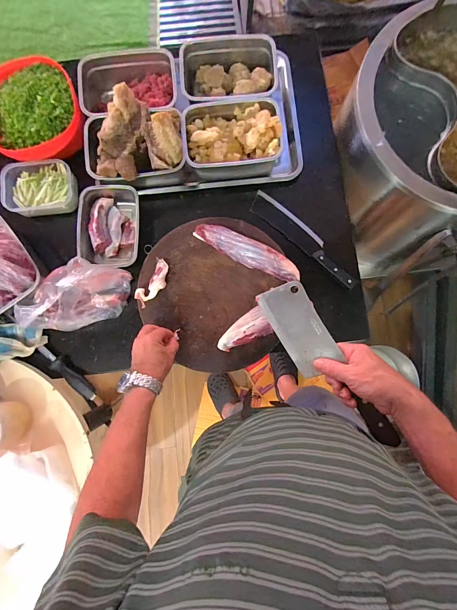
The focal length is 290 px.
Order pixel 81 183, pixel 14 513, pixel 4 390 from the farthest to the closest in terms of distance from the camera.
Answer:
pixel 81 183, pixel 4 390, pixel 14 513

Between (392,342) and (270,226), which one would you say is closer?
(270,226)

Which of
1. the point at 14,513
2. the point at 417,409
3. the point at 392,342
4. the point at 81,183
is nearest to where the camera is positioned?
the point at 417,409

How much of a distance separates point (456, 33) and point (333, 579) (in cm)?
105.4

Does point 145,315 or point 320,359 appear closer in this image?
point 320,359

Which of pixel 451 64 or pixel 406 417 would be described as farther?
pixel 451 64

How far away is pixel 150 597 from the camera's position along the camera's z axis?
0.682 feet

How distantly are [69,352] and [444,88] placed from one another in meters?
0.97

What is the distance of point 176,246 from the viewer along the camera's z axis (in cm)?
64.4

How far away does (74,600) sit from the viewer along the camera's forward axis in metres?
0.23

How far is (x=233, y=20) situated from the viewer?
4.997 ft

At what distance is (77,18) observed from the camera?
169.2 cm

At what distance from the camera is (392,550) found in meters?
0.22

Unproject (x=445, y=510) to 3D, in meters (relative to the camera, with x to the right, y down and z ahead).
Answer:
(0.204, 0.193, 0.274)

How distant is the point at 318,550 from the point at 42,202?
773mm

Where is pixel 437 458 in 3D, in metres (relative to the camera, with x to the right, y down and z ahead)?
(0.256, 0.188, 0.358)

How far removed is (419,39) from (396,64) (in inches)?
4.87

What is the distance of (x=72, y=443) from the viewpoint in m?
0.59

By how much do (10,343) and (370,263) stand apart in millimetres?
1050

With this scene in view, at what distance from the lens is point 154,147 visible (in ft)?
1.90

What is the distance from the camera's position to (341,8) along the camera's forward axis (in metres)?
1.49

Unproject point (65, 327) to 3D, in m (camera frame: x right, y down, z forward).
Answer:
(-0.343, 0.047, 0.615)

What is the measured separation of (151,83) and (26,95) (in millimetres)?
271
